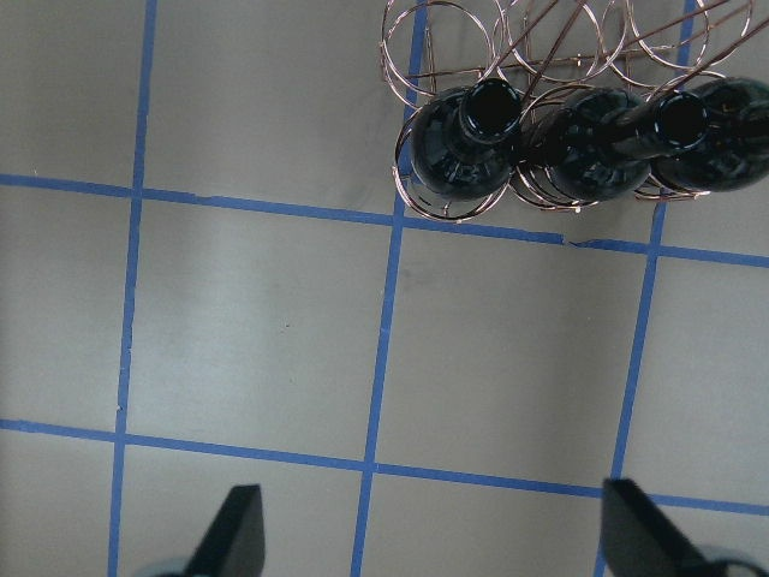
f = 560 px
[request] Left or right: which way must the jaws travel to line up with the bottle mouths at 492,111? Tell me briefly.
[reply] The bottle mouths at 492,111 lies to the gripper's right.
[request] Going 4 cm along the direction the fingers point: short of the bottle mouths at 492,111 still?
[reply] yep
